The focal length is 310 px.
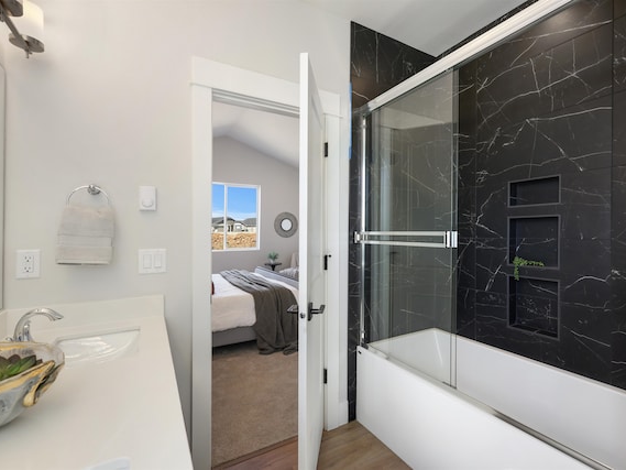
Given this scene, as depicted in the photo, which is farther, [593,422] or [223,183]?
[223,183]

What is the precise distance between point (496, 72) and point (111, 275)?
8.63 ft

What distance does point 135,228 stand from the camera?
1532 mm

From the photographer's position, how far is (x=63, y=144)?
1.40 metres

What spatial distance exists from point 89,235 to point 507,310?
2.41 meters

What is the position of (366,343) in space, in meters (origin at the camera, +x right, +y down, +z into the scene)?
(0.37, 0.74, 2.11)

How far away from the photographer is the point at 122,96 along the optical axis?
150 centimetres

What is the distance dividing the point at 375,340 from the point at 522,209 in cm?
129

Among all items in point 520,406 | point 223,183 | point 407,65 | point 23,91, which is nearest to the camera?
point 23,91

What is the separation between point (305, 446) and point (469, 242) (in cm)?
175

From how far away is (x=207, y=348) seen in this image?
166 centimetres

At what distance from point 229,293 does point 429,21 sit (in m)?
3.04

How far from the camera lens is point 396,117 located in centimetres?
202

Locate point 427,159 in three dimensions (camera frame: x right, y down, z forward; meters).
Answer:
(0.72, -0.47, 1.91)

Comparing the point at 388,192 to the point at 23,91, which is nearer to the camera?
the point at 23,91

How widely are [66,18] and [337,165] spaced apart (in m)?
1.46

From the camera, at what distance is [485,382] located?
1991 millimetres

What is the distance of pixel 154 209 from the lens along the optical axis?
156 centimetres

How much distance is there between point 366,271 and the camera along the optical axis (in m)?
2.16

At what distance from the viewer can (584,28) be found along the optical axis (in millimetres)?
1637

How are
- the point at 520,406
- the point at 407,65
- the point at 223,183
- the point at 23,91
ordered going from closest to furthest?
the point at 23,91 < the point at 520,406 < the point at 407,65 < the point at 223,183

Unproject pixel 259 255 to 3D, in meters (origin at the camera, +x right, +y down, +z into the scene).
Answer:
(-1.05, 0.41, 6.23)
